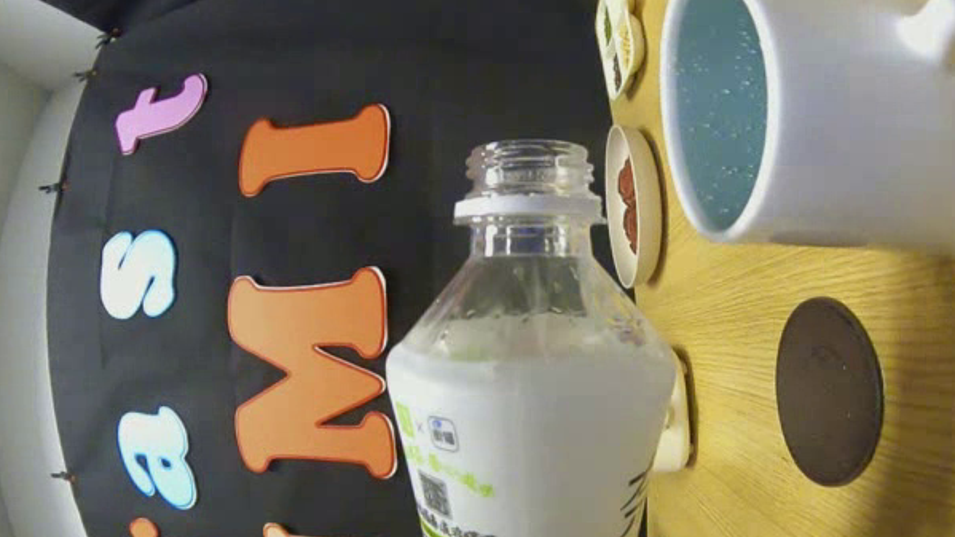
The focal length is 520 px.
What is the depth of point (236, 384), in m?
0.748
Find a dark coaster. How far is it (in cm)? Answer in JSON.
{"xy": [826, 367], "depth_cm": 21.3}
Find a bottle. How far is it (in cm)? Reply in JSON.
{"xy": [528, 372], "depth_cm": 8.2}
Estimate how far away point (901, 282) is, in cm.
15.7
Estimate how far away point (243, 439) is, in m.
0.734
